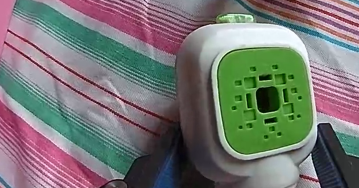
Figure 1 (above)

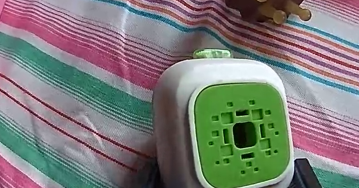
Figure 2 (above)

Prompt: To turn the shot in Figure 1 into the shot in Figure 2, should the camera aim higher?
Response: Yes.

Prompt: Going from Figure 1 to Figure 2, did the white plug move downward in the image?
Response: Yes.

